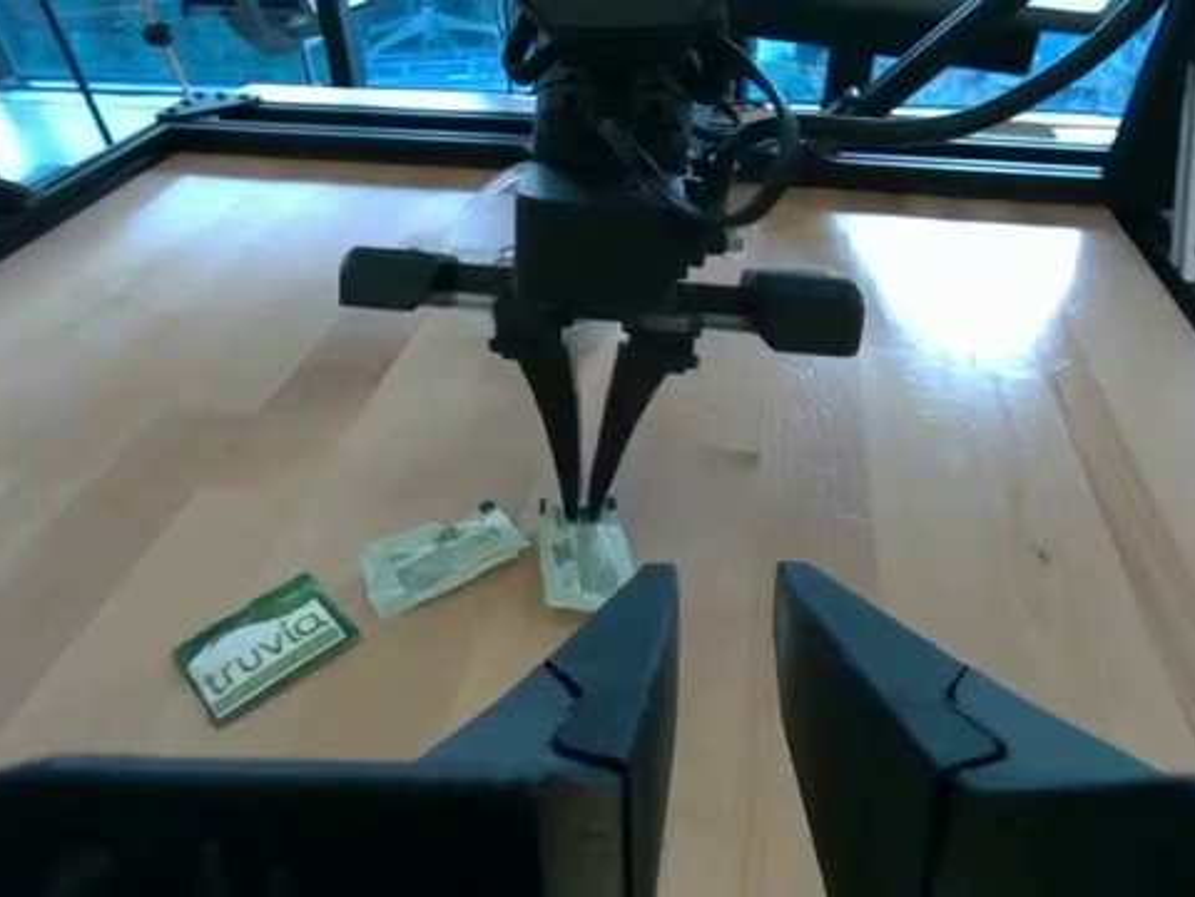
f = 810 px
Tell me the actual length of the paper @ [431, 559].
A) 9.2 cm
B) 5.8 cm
B) 5.8 cm
